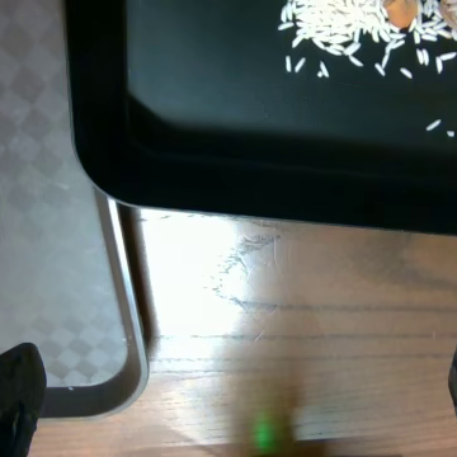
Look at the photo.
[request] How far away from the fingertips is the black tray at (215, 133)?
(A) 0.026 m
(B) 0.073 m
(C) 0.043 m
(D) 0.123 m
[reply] D
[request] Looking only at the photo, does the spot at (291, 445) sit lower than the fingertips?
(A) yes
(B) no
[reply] A
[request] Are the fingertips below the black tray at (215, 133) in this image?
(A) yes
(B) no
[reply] A
